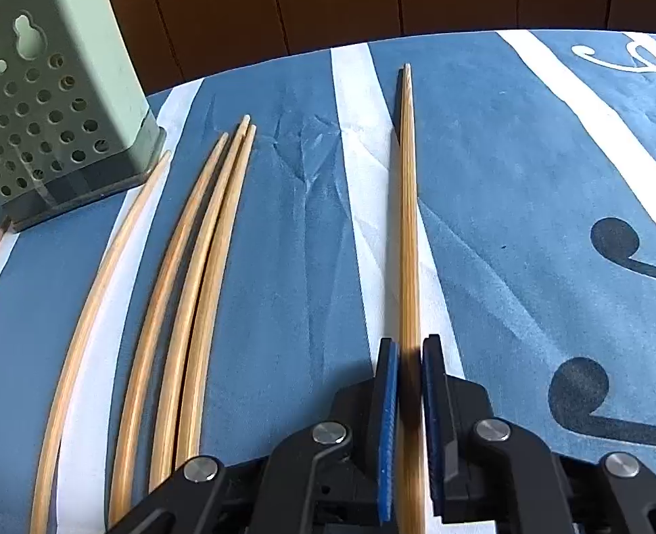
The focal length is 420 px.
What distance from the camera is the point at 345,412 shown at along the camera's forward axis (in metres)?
0.09

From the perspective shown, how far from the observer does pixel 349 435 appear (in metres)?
0.08

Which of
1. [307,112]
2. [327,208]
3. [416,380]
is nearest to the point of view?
[416,380]

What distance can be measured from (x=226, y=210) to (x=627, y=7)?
1.67 meters

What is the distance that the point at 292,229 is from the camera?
0.17 meters

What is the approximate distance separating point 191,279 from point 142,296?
0.092 feet

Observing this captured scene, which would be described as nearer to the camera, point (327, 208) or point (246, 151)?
point (327, 208)

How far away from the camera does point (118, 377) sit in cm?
14.8

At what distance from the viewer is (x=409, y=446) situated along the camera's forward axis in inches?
4.35

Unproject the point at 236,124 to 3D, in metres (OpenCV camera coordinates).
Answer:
(-0.058, -0.084, 0.239)

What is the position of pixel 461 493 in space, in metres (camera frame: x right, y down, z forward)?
(0.022, 0.042, 0.066)

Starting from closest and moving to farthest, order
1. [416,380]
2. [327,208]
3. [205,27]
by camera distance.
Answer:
[416,380] → [327,208] → [205,27]

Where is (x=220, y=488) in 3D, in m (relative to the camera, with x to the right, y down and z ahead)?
(-0.022, 0.041, 0.069)

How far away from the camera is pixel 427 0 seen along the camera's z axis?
1098 mm

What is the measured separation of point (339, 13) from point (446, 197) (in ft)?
4.02

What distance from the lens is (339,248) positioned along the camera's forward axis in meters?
0.16

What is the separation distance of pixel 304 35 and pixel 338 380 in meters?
1.31

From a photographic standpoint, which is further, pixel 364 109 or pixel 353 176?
pixel 364 109

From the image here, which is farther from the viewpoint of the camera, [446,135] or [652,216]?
[446,135]

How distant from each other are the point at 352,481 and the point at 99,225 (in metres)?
0.20

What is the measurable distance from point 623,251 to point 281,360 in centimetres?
13.5

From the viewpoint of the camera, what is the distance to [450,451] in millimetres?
75

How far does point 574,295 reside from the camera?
0.13 metres
